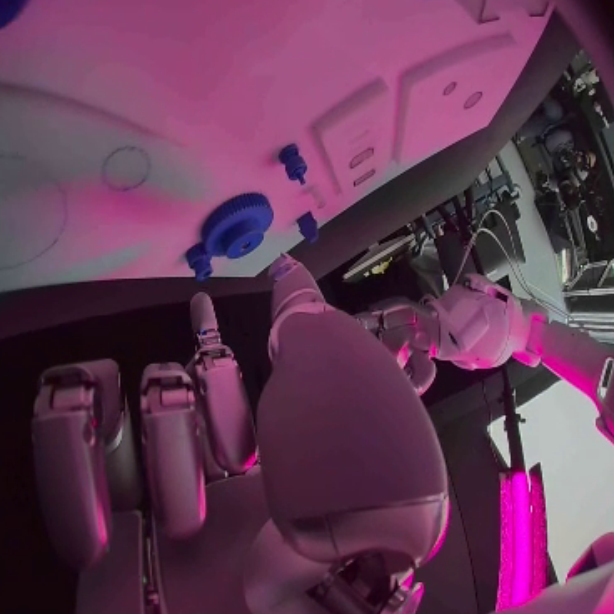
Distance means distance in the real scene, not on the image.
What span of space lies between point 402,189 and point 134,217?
34.8cm

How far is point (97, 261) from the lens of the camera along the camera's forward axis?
0.106m

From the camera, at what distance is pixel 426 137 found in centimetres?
19.1

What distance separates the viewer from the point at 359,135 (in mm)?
147

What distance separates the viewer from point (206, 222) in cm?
15.6

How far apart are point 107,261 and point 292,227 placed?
0.635 ft

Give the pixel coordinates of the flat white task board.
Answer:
(72, 142)

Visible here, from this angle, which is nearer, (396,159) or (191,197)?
(191,197)

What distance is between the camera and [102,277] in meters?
0.122

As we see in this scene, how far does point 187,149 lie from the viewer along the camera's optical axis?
0.304ft

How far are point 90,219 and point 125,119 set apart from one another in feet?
0.175

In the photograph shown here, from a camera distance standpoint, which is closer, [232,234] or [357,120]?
[357,120]

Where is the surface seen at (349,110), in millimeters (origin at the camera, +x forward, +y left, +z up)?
(123, -30, 97)

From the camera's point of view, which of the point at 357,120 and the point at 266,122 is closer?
the point at 266,122

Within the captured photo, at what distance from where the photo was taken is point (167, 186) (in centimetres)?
10.3

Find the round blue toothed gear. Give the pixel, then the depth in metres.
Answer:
(236, 222), 0.159 metres

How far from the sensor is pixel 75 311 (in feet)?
0.441

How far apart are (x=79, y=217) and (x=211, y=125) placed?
0.077 m

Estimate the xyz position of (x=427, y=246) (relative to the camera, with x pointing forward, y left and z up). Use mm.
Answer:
(1380, -795, 329)
